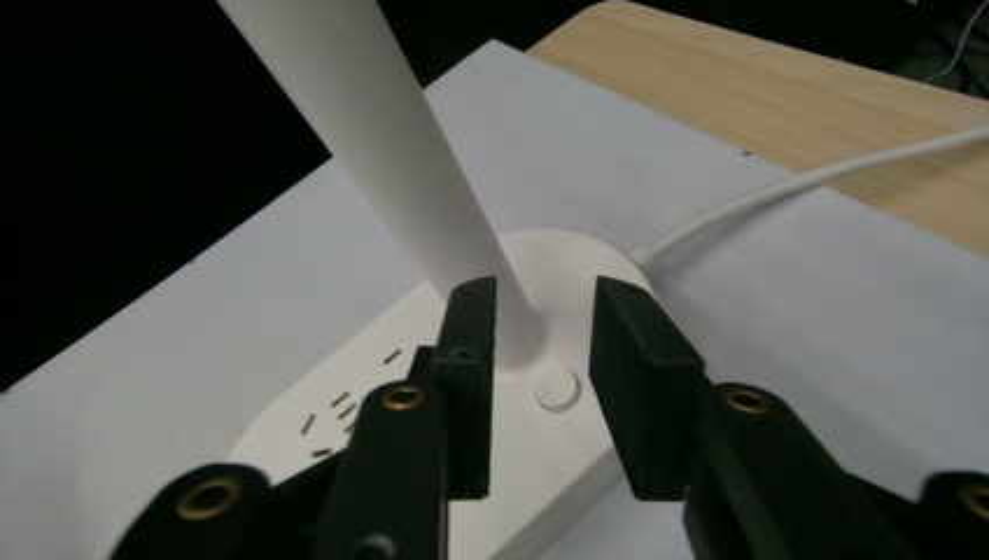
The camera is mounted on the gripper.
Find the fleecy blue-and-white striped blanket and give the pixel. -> fleecy blue-and-white striped blanket not visible
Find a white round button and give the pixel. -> (556,388)
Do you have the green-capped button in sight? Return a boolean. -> false
